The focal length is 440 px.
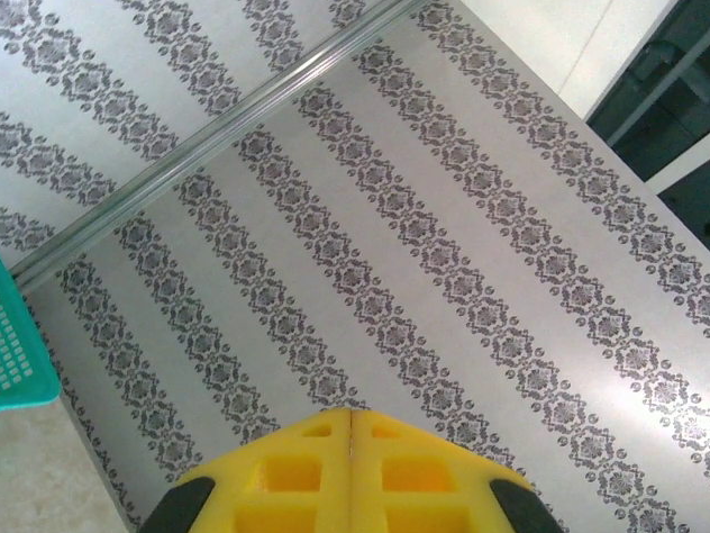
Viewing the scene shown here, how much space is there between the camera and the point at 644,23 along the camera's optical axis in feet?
5.99

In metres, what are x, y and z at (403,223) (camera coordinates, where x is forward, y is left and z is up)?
(0.738, -0.081, 0.072)

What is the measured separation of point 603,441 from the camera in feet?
2.11

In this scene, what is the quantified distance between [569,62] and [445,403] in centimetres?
214.6

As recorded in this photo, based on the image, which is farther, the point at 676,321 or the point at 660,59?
the point at 660,59

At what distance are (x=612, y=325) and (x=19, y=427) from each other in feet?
2.77

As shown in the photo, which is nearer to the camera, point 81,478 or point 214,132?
point 81,478

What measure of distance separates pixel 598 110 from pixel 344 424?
10.054 feet

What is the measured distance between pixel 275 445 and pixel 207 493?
1.6cm

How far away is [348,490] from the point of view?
6.1 cm

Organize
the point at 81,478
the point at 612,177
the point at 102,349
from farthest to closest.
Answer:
the point at 102,349, the point at 612,177, the point at 81,478

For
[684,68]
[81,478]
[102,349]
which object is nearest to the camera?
[81,478]

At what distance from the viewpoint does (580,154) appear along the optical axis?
0.72 m

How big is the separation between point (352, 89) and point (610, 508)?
2.548 ft

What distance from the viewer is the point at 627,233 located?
2.261 ft

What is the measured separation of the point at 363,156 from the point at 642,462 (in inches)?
24.84

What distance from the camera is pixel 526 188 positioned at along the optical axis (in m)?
0.72

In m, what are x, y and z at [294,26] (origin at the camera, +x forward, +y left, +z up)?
(0.720, 0.098, 0.392)

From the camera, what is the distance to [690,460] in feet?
2.05

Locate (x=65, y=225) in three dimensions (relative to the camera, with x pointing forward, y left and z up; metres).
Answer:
(0.764, 0.510, 0.072)

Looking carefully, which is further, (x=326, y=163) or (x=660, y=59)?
(x=660, y=59)

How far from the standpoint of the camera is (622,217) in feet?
2.28

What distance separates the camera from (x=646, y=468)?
24.77 inches
